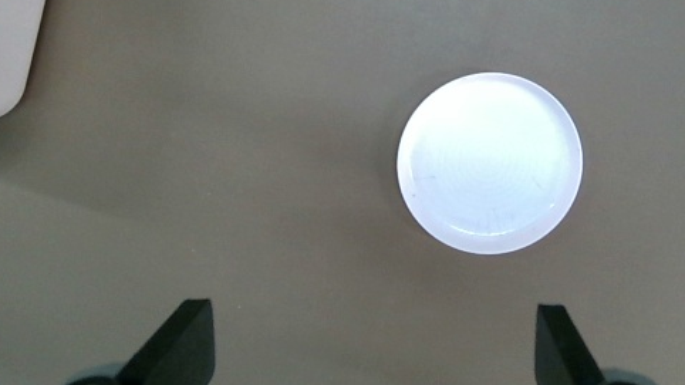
> Can you see a pale pink plate? Answer yes or no.
Yes
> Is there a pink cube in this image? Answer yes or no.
No
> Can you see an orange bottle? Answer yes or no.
No
